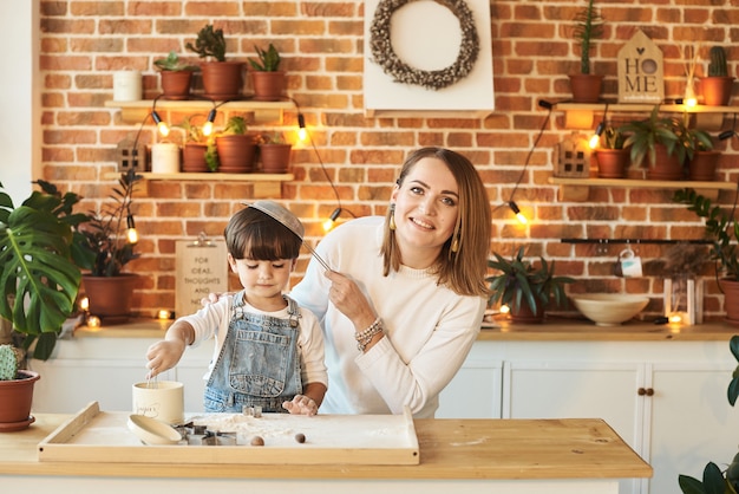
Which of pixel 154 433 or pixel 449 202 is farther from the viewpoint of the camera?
pixel 449 202

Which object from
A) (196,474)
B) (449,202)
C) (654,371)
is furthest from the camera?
(654,371)

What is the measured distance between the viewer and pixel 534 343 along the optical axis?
4211mm

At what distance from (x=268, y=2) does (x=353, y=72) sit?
51cm

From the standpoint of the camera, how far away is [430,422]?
2.33 m

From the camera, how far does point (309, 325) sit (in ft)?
8.55

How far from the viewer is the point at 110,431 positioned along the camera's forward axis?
2.14m

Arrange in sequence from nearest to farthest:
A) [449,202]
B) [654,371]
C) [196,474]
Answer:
[196,474], [449,202], [654,371]

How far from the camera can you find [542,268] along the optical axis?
14.8 feet

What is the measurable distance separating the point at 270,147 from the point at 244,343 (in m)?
1.97

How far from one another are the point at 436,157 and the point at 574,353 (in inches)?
75.6

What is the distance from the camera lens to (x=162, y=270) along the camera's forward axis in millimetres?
4609

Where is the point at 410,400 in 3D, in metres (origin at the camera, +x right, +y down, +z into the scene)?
(0.11, 0.40, 2.54)

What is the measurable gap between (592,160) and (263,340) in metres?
2.56

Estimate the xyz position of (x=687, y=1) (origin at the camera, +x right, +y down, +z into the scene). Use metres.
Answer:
(1.50, -1.16, 4.62)

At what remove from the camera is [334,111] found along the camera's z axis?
4.57 m

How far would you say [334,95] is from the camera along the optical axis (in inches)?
180

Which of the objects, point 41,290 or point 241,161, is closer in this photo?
point 41,290

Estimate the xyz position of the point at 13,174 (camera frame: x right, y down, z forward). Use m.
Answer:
(-1.61, -0.33, 4.42)

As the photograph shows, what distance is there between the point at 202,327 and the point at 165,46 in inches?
93.5

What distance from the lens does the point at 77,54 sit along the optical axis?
4539mm

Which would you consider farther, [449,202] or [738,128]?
[738,128]

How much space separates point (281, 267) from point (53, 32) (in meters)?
2.54
